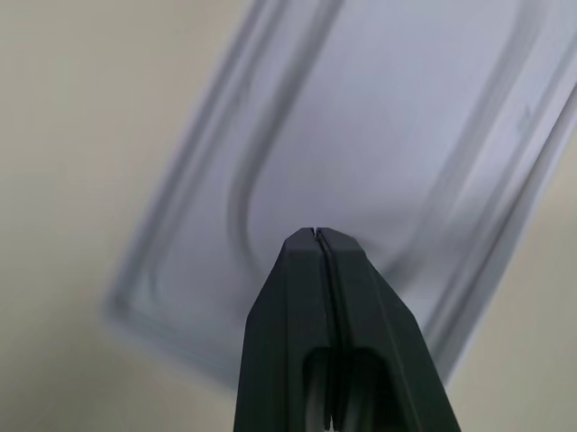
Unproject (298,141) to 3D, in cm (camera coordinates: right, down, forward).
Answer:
(0.5, -2.3, 11.1)

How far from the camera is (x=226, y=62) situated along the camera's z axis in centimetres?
10.6

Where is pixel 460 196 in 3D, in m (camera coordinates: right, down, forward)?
(0.050, -0.005, 0.101)

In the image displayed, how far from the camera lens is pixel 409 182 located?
0.342ft

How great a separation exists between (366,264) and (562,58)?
0.286 ft

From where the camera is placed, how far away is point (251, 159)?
0.112 meters

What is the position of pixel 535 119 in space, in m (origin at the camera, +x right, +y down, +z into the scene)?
(0.072, -0.027, 0.100)

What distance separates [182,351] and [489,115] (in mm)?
113

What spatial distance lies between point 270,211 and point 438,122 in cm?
5.6

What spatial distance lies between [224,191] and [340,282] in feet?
0.188

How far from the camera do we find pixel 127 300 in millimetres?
110

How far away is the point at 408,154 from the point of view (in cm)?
10.5

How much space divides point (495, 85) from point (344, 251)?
72 millimetres

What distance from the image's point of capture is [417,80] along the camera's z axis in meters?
0.106

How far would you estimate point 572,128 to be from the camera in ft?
0.318

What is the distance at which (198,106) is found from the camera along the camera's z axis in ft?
0.369

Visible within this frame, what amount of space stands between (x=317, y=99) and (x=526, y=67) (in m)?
0.060

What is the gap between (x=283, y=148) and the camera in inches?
4.40
